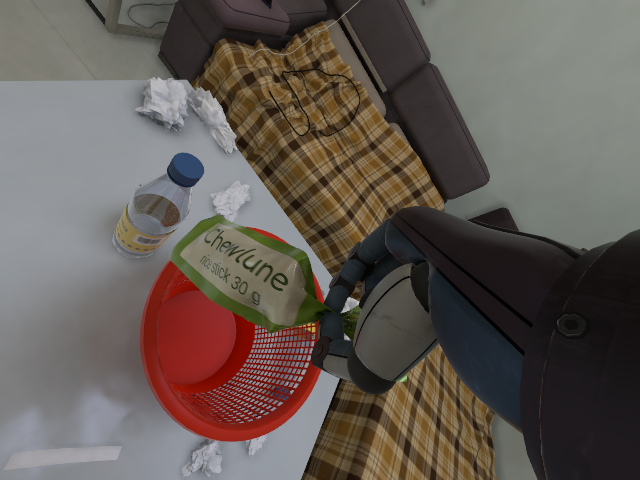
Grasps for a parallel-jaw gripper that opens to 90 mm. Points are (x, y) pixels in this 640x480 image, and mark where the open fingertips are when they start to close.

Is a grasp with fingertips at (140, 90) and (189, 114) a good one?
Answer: Yes

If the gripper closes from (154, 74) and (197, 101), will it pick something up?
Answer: No

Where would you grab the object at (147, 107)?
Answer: [[140, 89], [190, 112]]

